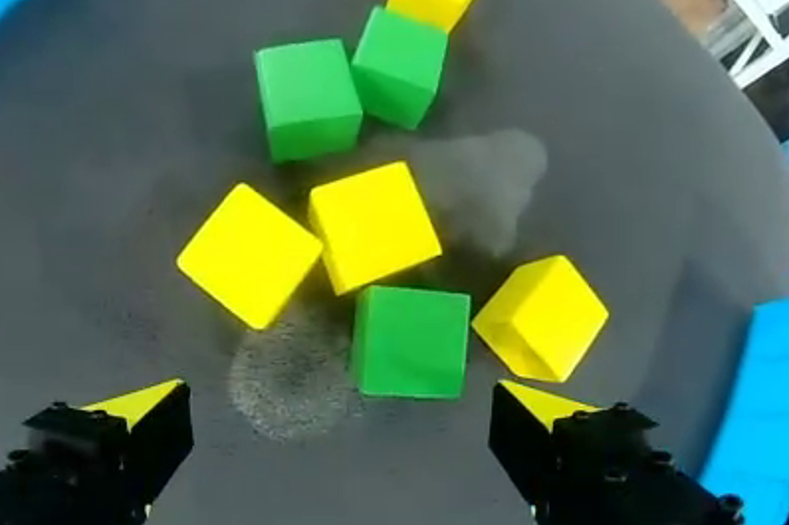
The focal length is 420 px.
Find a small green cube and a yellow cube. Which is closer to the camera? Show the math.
Small green cube: pixel (397, 62), depth ≈ 12.9 cm
Yellow cube: pixel (248, 254), depth ≈ 10.9 cm
Comparison: 10.9 < 12.9
Closer: yellow cube
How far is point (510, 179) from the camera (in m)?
0.16
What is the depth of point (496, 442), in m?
0.10
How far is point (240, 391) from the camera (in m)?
0.13
